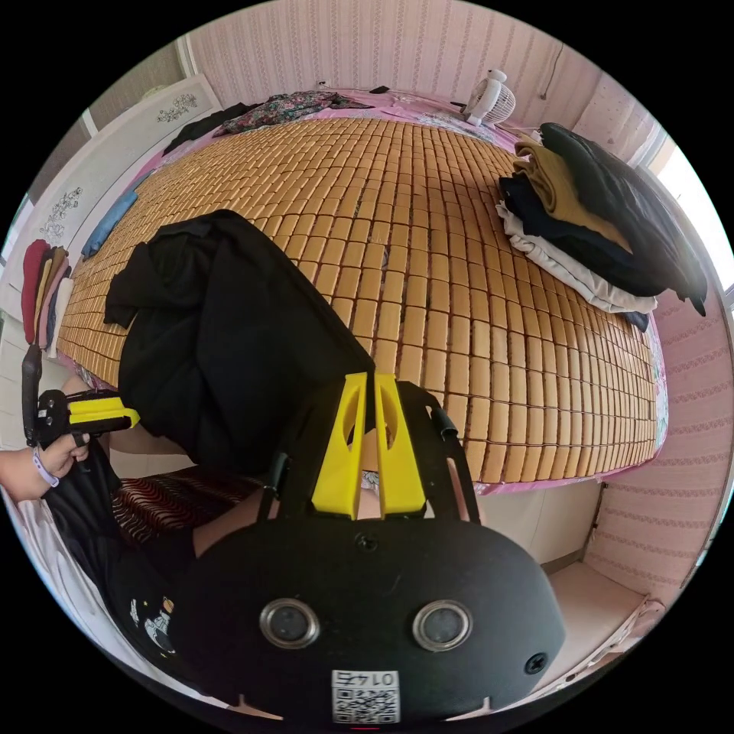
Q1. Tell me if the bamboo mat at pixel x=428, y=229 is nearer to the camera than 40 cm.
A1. Yes.

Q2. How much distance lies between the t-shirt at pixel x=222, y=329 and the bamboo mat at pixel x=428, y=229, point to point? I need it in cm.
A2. 25.5

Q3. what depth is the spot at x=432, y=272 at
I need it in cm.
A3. 20.4

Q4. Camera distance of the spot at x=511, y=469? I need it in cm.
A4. 16.6

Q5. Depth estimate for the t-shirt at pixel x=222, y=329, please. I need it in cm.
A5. 17.6

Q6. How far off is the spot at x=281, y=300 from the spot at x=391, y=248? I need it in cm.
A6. 12.8

